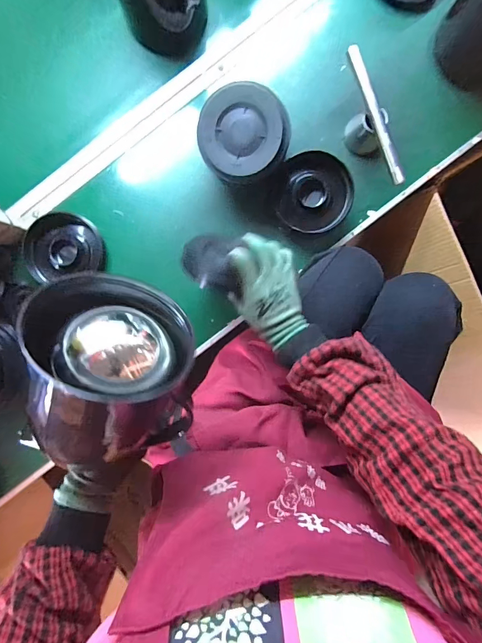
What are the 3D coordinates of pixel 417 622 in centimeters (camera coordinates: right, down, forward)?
(10.1, 17.3, 20.0)

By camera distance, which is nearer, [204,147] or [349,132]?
[204,147]

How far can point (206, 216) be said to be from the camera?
0.576 metres

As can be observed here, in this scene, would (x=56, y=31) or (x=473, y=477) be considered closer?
(x=473, y=477)

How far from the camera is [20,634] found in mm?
319

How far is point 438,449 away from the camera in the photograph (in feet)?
1.074

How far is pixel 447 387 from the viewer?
721 mm

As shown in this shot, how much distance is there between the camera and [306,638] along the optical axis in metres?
0.190

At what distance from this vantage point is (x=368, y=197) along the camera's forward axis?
573 mm

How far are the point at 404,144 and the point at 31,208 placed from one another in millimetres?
615

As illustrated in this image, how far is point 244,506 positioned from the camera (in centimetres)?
31.0

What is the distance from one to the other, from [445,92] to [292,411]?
562mm

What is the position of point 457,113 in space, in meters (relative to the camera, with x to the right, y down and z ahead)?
(0.351, -0.338, 0.564)

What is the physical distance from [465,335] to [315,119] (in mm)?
478

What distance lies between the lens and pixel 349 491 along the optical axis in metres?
0.394

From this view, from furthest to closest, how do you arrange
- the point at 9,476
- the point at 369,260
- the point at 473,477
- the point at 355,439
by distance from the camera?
the point at 9,476
the point at 369,260
the point at 355,439
the point at 473,477

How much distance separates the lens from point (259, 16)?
22.07 inches

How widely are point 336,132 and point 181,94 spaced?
256 millimetres

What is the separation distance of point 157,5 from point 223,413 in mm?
569

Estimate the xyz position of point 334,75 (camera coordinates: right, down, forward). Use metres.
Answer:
(0.150, -0.396, 0.558)

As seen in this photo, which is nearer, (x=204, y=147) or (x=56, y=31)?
(x=204, y=147)

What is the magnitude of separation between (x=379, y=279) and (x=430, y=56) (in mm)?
374

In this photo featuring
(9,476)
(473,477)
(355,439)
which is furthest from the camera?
(9,476)
